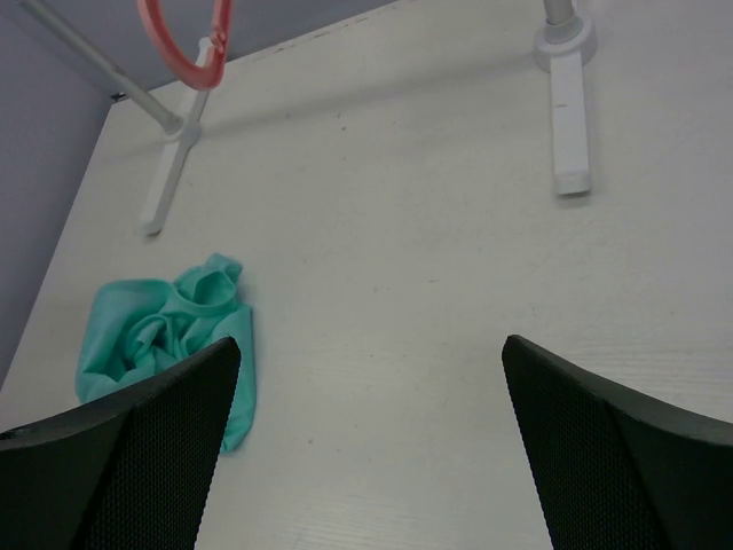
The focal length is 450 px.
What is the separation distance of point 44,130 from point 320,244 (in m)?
0.666

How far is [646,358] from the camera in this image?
0.338 m

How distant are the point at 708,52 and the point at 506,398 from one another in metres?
0.361

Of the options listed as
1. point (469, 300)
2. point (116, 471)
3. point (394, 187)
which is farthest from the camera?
point (394, 187)

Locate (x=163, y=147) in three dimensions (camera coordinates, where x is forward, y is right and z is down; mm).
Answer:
(750, -356, -226)

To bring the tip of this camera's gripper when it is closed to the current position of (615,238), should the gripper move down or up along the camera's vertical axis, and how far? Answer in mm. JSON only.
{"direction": "up", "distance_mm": 55}

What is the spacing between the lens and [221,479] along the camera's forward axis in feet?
1.516

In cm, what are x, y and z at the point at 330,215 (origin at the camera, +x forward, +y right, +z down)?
(53.0, -5.3, -7.8)

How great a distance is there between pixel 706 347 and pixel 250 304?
0.442m

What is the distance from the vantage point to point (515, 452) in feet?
1.158

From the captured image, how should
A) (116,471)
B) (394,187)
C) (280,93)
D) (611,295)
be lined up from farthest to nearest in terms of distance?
(280,93)
(394,187)
(611,295)
(116,471)

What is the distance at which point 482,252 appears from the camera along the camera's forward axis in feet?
1.406

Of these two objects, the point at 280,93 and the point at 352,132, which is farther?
the point at 280,93

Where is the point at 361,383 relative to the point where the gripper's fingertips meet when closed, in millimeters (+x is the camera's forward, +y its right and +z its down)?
(284, -12, 79)

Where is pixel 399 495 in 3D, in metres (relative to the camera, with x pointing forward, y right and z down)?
(0.379, 0.020, 0.181)

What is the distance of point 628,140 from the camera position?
0.406 m

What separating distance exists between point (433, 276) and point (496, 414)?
0.464 ft

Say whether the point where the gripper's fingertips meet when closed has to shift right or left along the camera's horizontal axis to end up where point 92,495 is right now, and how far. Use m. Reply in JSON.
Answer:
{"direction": "left", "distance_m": 0.044}

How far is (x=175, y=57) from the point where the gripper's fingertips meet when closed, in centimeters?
26.6

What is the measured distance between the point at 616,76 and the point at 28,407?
863 millimetres

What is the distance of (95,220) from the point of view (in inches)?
29.87

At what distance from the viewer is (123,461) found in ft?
0.262

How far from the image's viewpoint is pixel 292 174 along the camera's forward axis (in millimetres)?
585

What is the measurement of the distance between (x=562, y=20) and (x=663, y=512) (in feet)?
1.588

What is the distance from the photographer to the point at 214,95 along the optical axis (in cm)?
73.9

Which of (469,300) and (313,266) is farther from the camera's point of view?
(313,266)

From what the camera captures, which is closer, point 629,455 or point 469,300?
point 629,455
